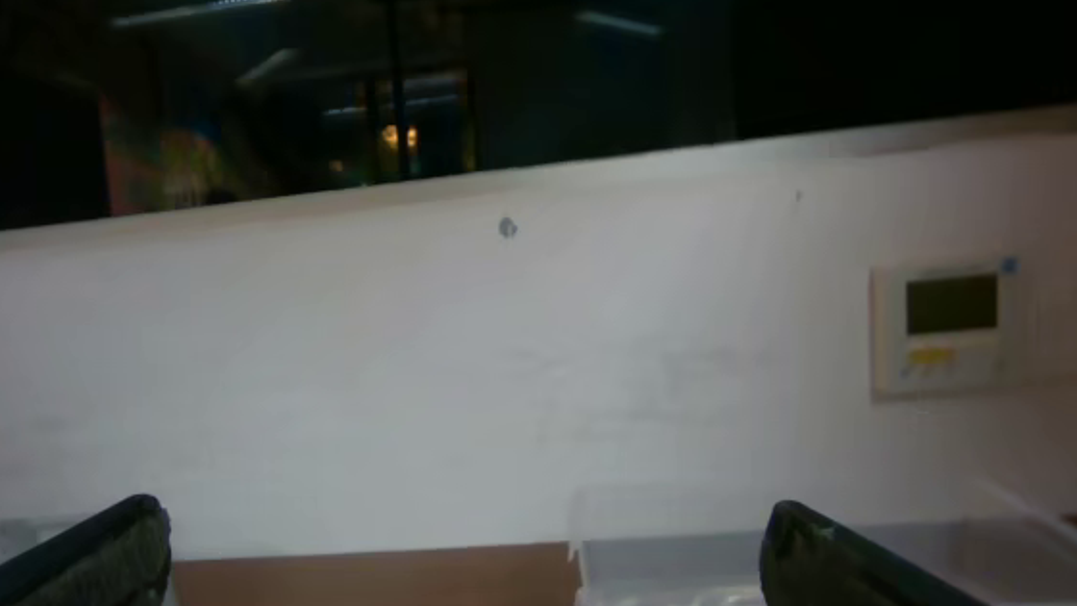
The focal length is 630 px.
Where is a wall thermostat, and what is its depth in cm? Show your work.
Location: (949, 326)
Endpoints: (872, 334), (1021, 319)
Apparent size = √((1021 - 872)² + (334 - 319)²) = 150 px
Actual size ≈ 13.0 cm
Depth = focal length · actual size / apparent size = 630 · 13.0 / 150 = 54.6 cm
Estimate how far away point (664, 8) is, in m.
0.71
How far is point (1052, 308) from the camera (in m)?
0.56
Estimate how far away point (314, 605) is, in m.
0.59
